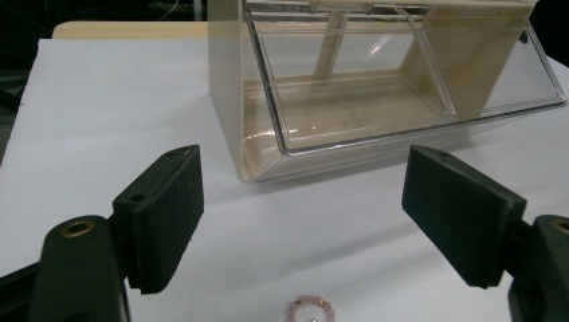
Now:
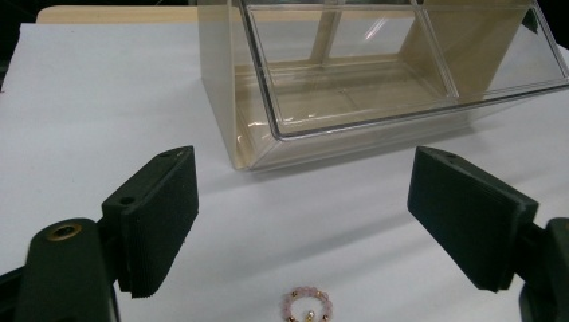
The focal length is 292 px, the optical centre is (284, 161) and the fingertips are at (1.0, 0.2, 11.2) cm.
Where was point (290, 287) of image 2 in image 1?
[294, 295]
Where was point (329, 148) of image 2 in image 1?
[332, 161]
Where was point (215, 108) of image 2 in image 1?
[223, 121]
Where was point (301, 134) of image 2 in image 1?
[306, 150]
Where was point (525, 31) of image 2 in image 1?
[519, 51]
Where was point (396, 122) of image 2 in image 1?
[397, 138]
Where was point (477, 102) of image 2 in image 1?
[473, 120]
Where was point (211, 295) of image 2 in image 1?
[218, 303]
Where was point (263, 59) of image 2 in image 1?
[271, 76]
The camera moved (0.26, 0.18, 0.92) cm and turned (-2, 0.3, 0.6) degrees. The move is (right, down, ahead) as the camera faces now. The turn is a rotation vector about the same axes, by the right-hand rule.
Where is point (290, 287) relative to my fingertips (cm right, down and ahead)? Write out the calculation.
In image 1: (294, 295)
Lens distortion: small
Corrected for the turn = (294, 295) rotated by (2, -0.3, -0.6) degrees = (294, 283)
Parallax in x = 294 − 290 = 4 px, too small to triangulate
Depth ≈ 17.8 cm
Right of the camera = (x − centre x) × depth ÷ focal length = (290 − 284) × 17.8 ÷ 292 = 0.4 cm
Down from the camera = (y − centre y) × depth ÷ focal length = (287 − 161) × 17.8 ÷ 292 = 7.7 cm
From the fingertips = (right, down, depth) − fingertips = (0.4, 7.7, 17.8) − (1.0, 0.2, 11.2) = (-0.6, 7.5, 6.6) cm
Between the fingers? no
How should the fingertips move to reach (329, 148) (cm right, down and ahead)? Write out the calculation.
In image 1: (332, 161)
Lens distortion: small
Corrected for the turn = (332, 161) rotated by (2, -0.3, -0.6) degrees = (330, 150)
Parallax in y = 150 − 148 = 2 px, too small to triangulate
Depth ≈ 24.0 cm
Right of the camera = (x − centre x) × depth ÷ focal length = (329 − 284) × 24.0 ÷ 292 = 3.7 cm
Down from the camera = (y − centre y) × depth ÷ focal length = (148 − 161) × 24.0 ÷ 292 = -1.1 cm
From the fingertips = (right, down, depth) − fingertips = (3.7, -1.1, 24.0) − (1.0, 0.2, 11.2) = (2.7, -1.3, 12.8) cm
Between the fingers? no
